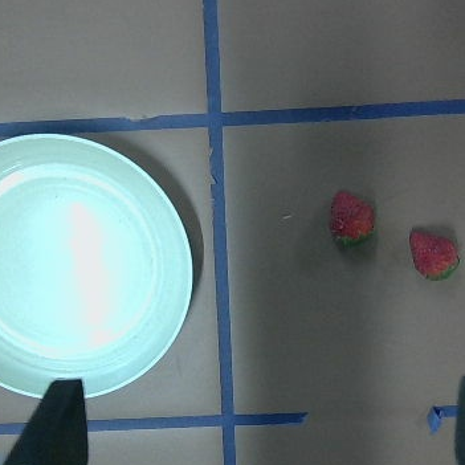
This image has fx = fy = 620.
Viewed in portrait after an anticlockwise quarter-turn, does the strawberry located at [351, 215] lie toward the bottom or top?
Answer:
Top.
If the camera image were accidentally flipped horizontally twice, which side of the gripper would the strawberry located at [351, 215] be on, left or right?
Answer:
Right.
